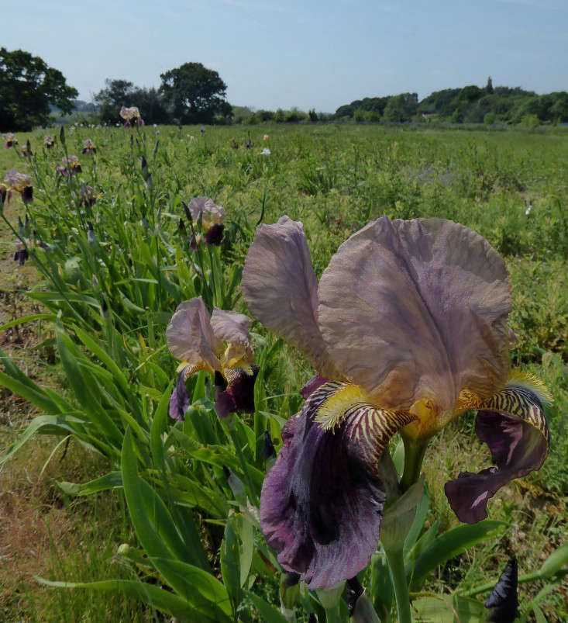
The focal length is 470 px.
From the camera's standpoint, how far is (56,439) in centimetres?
251

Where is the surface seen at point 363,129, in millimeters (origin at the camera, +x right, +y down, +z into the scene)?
(4597, -10591, 27078)

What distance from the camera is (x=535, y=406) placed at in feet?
2.72

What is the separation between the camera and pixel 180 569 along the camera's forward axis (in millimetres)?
1350

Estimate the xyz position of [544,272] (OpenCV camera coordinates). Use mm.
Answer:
(2307, -343, 4125)

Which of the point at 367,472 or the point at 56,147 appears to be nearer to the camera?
the point at 367,472

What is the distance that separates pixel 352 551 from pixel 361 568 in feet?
0.14

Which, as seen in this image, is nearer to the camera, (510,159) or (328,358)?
(328,358)

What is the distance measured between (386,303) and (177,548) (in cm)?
123

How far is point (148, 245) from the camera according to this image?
11.5 ft

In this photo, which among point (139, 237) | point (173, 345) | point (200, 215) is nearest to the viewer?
point (173, 345)

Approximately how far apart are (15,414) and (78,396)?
1.10m

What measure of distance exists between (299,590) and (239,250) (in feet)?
11.7

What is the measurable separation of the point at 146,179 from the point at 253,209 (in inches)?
84.9

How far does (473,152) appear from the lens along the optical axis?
35.3ft

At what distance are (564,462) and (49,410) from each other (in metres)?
2.43

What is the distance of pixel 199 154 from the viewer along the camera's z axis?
9.91 meters

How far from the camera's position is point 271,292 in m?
0.94

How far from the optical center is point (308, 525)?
0.75 m

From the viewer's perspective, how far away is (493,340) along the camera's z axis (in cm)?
80

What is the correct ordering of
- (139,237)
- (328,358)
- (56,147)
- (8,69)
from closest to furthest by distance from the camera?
(328,358), (139,237), (56,147), (8,69)

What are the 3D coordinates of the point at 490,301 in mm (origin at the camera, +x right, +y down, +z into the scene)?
(353, -17, 793)

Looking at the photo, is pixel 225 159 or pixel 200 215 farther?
pixel 225 159
